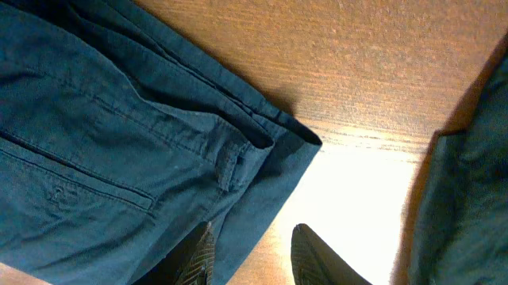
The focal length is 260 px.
What distance along the pointing axis separates the jaws from the dark bluish cloth at column 151, row 149? I need it in centimetres.
It's 12.8 cm.
What left-right shift would put the TCP in line with the dark bluish cloth at column 151, row 149? I need it in centimetres.
For the dark bluish cloth at column 151, row 149: 8.8 cm to the left.
